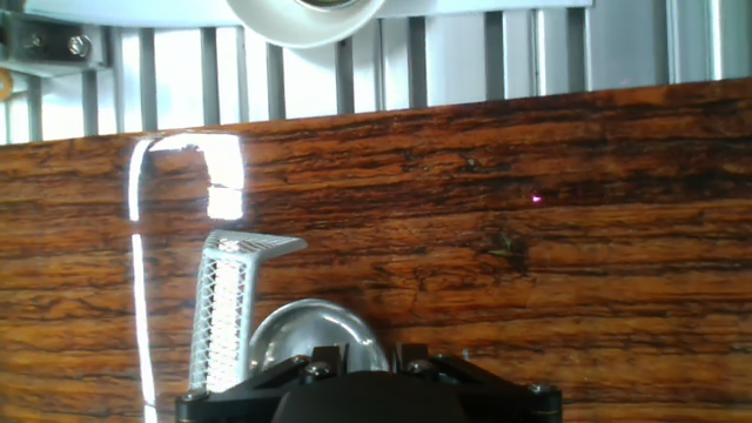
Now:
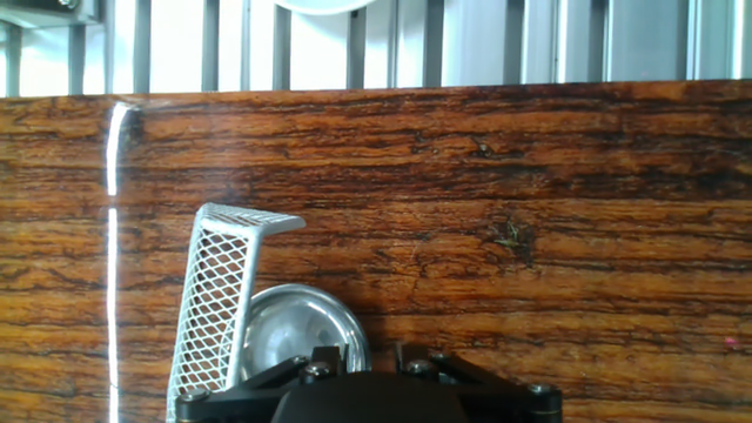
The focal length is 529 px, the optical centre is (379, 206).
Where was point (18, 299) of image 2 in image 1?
[52, 327]
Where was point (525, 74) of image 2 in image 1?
[507, 89]
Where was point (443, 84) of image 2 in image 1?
[429, 104]
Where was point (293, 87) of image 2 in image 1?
[288, 116]
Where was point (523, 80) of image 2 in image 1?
[505, 95]
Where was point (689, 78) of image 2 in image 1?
[670, 82]
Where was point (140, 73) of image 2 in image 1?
[148, 112]
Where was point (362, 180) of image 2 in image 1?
[358, 200]
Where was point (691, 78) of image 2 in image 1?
[672, 82]
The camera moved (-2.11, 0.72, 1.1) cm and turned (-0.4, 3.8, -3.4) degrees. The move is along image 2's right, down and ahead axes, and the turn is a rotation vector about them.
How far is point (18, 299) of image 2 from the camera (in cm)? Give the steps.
Same point in image 1: (52, 327)
Lens distortion: small
Corrected for the turn = (52, 327) rotated by (0.4, -3.8, 3.4) degrees = (-5, 307)
Shift in x = -5 - 18 = -23 px
Pixels from centre = -5 - 379 = -384 px
Depth = (focal length * move right - pixels from centre * move ahead) / shift = (529 * (-2.11) - (-384) * 1.1) / (-23) = (-1116.19 - (-422.4)) / (-23) = -693.79 / (-23) = 30.2 cm
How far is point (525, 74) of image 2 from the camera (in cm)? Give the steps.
Same point in image 1: (507, 89)
Lens distortion: small
Corrected for the turn = (507, 89) rotated by (0.4, -3.8, 3.4) degrees = (477, 93)
Shift in x = 477 - 525 = -48 px
Pixels from centre = 477 - 379 = 98 px
Depth = (focal length * move right - pixels from centre * move ahead) / shift = (529 * (-2.11) - 98 * 1.1) / (-48) = (-1116.19 - 107.8) / (-48) = -1223.99 / (-48) = 25.5 cm
